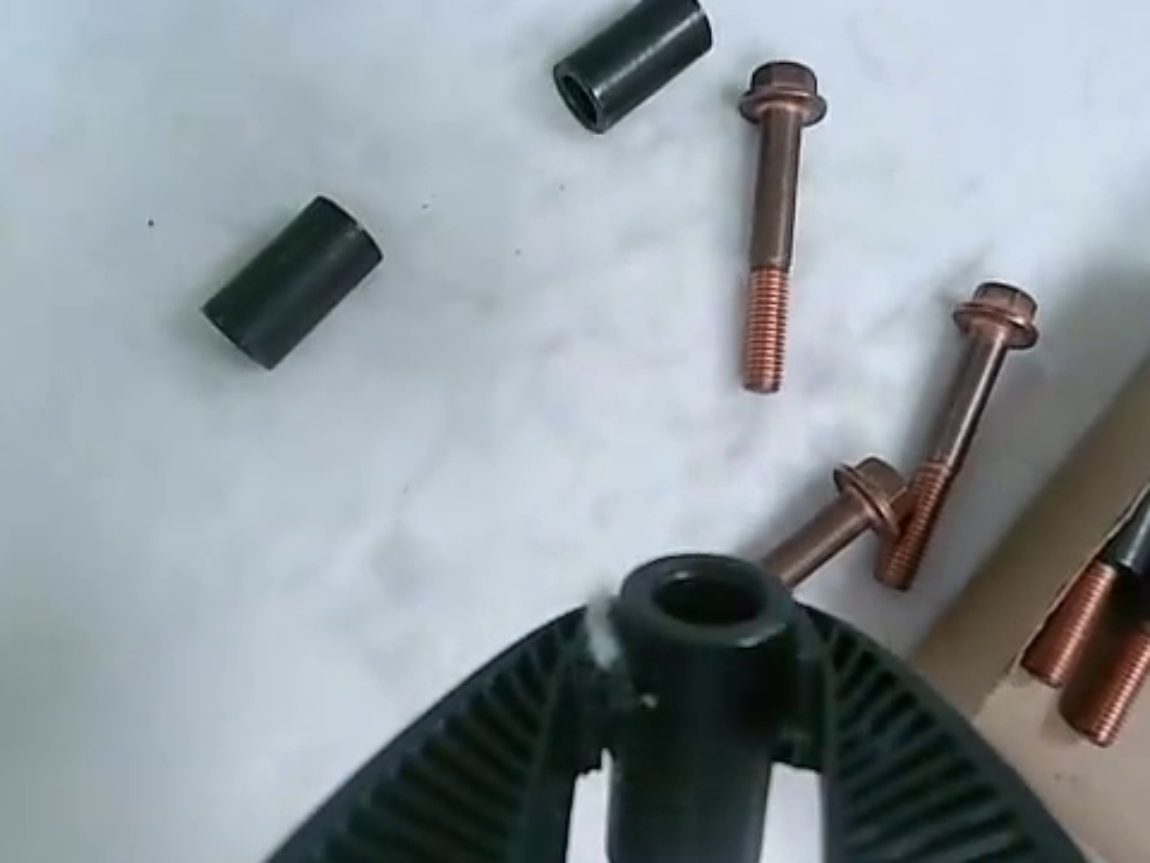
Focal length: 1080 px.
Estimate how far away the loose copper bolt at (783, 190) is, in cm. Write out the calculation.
Physical size: about 7.3 cm
Edge pixels: (783, 61), (783, 379)
Apparent size = 379 - 61 = 318 px
Distance = focal length * physical size / apparent size = 1080 * 7.3 / 318 = 24.8 cm
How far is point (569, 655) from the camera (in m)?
0.118
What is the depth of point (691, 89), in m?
0.258
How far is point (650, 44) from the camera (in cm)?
24.2
